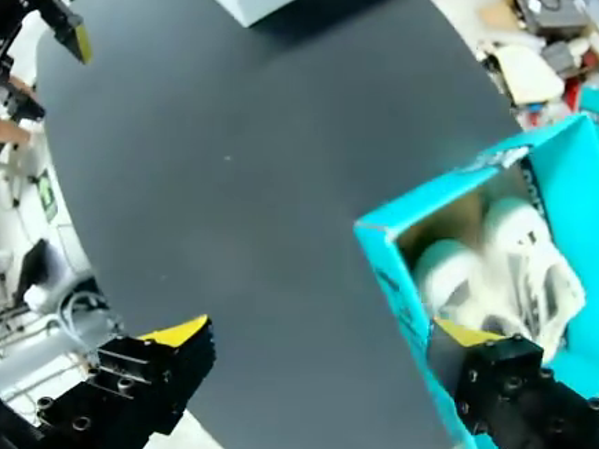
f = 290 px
(1) Distance from camera: which is greater, the surface at <526, 94> or the surface at <238, 390>?
Solution: The surface at <526, 94> is the more distant one.
(2) how far between the surface at <278, 0> and the bench near <240, 145>
Solution: It's about 22.5 cm.
(3) Tell me the distance from the camera to the bench near <240, 145>.
Solution: It's roughly 35.4 cm from the lens.
(4) Find the distance between the surface at <475, 427> and the camera.
Solution: About 6.1 cm.
(5) Determine whether the surface at <278, 0> is located at a distance greater than 49 cm from the camera. (Y/N)
Solution: N
(6) Find the depth of the surface at <333, 435>.
Solution: Its depth is about 36.1 cm.
(7) Find the depth of the surface at <408, 73>.
Solution: Roughly 34.2 cm.
